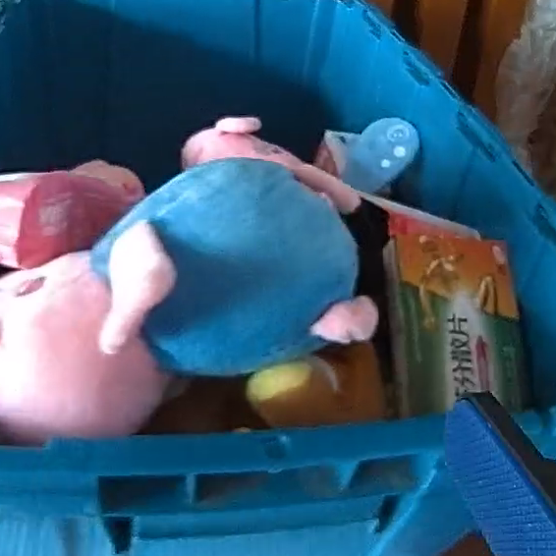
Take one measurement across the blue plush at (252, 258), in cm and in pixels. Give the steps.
Real size ≈ 9.4 cm
Endpoints: (143, 334), (331, 204)
Apparent size = sqrt((331 - 143)^2 + (334 - 204)^2) = 229 px
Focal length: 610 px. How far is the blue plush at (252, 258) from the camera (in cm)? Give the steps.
Distance from the camera = focal length * real size / apparent size = 610 * 9.4 / 229 = 25.0 cm
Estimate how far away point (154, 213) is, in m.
0.242
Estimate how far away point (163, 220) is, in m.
0.237
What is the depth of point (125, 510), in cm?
20.0
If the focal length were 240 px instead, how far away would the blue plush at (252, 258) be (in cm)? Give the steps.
Distance from the camera = focal length * real size / apparent size = 240 * 9.4 / 229 = 9.9 cm
